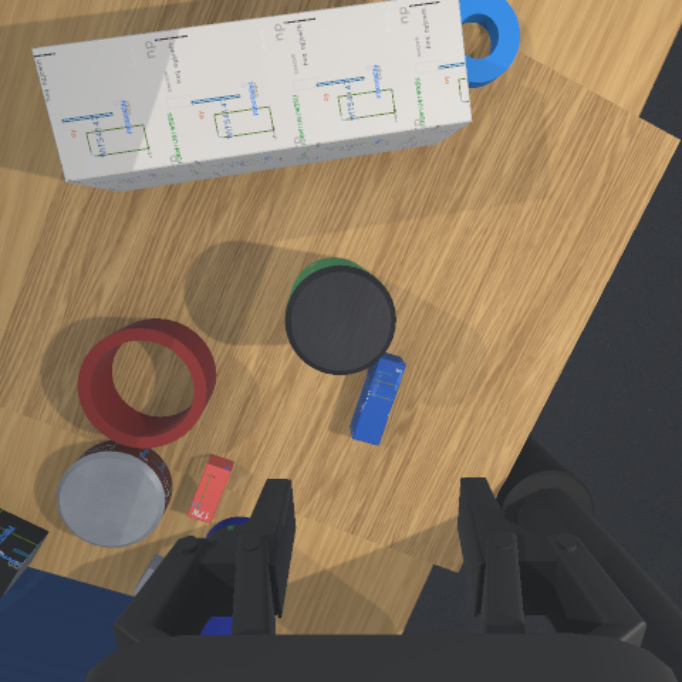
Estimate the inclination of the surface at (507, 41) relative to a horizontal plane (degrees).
About 0°
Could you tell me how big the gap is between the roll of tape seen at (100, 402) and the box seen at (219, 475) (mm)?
About 35 mm
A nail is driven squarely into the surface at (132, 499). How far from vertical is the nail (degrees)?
About 0°
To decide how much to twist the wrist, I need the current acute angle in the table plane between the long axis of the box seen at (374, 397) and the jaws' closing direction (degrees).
About 71°
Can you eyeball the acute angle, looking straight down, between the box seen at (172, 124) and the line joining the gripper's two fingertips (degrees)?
About 8°
